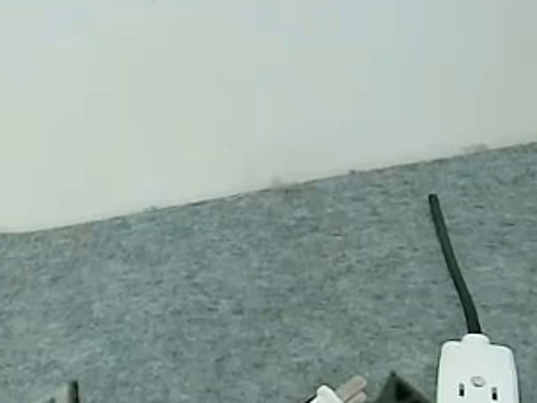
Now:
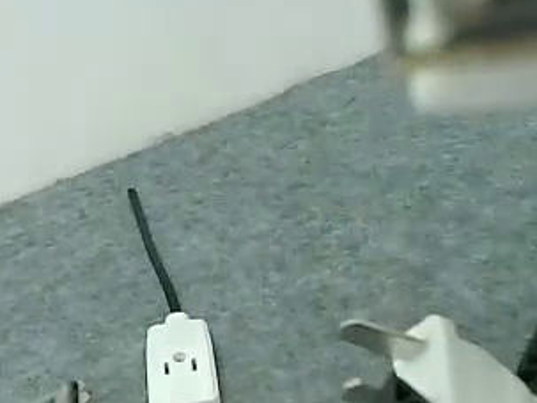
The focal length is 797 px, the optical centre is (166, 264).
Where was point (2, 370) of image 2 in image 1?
[272, 348]
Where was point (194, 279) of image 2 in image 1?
[495, 304]
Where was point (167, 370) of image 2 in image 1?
[462, 392]
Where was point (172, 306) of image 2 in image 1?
[471, 326]
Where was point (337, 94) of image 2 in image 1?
out of view
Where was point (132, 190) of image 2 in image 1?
[433, 197]
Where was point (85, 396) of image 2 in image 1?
[358, 396]
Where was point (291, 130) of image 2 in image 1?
out of view
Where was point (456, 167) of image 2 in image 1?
out of view
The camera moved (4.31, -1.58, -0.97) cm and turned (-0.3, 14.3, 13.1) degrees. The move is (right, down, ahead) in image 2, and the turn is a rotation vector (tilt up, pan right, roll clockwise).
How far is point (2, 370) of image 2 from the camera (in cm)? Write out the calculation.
In image 1: (272, 348)
Lens distortion: small
With the camera's turn undone = (272, 348) rotated by (0.3, -14.3, -13.1) degrees = (90, 340)
Parallax in x = 90 − 2 = 88 px
Pixels from centre = 90 − 166 = -76 px
Depth = (focal length × move right − pixels from centre × move ahead) ÷ parallax = (797 × 4.31 − (-76) × (-0.97)) ÷ 88 = (3435.07 − 73.72) ÷ 88 = 3361.35 ÷ 88 = 38.2 cm
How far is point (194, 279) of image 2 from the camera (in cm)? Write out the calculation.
In image 1: (495, 304)
Lens distortion: small
With the camera's turn undone = (495, 304) rotated by (0.3, -14.3, -13.1) degrees = (281, 248)
Parallax in x = 281 − 194 = 87 px
Pixels from centre = 281 − 166 = 115 px
Depth = (focal length × move right − pixels from centre × move ahead) ÷ parallax = (797 × 4.31 − 115 × (-0.97)) ÷ 87 = (3435.07 − (-111.55)) ÷ 87 = 3546.62 ÷ 87 = 40.8 cm
